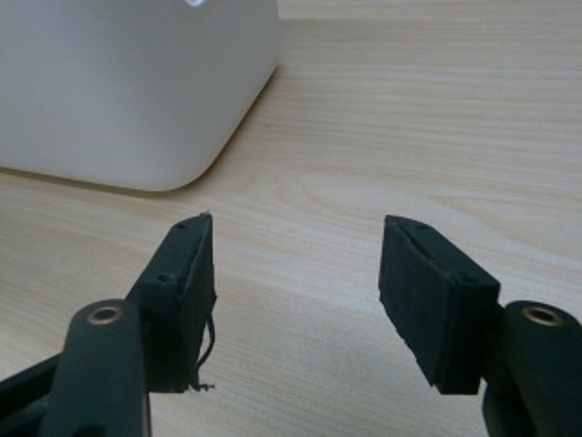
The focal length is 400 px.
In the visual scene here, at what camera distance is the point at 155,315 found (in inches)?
2.74

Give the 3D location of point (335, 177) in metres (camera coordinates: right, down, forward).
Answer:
(0.024, -0.022, 0.215)

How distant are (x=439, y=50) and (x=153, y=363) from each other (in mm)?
286

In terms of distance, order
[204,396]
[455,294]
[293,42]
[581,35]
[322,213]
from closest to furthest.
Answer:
[455,294], [204,396], [322,213], [581,35], [293,42]

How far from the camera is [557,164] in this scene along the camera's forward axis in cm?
20.0

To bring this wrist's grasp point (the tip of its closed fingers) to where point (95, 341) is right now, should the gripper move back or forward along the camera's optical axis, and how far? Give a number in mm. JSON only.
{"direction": "back", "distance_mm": 54}

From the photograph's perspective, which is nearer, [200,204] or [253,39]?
[200,204]

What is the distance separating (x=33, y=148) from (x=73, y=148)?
35 millimetres

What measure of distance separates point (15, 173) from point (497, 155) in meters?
0.303

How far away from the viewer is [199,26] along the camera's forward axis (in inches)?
7.11

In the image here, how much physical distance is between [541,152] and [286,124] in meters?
0.139

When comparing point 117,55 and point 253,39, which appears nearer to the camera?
point 117,55

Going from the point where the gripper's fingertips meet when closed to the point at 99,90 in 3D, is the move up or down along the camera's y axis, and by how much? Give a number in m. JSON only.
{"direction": "up", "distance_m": 0.064}

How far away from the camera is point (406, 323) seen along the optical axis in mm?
89

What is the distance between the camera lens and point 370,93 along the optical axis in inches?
10.24

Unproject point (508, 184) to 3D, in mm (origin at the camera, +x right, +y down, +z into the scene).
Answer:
(104, -16, 197)

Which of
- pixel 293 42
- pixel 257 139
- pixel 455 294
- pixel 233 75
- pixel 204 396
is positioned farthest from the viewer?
pixel 293 42

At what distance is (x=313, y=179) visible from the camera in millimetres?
216

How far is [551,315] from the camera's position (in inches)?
2.76

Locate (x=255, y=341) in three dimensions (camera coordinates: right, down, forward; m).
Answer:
(-0.015, 0.050, 0.160)

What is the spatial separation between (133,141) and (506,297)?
17.5 centimetres

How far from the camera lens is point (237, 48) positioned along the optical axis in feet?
0.718

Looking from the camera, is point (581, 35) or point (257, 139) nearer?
point (257, 139)

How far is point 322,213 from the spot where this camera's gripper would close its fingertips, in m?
0.089

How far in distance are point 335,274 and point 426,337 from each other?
9.6 centimetres

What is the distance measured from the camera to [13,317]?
0.600 ft

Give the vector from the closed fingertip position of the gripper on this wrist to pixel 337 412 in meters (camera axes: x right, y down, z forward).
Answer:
(0.015, 0.060, 0.027)
